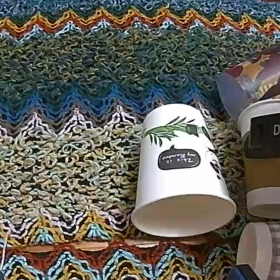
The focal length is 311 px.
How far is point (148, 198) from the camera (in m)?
0.19
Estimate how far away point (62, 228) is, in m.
0.25
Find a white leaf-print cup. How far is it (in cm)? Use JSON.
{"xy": [180, 170], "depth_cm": 19.3}
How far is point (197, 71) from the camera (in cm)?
30.6
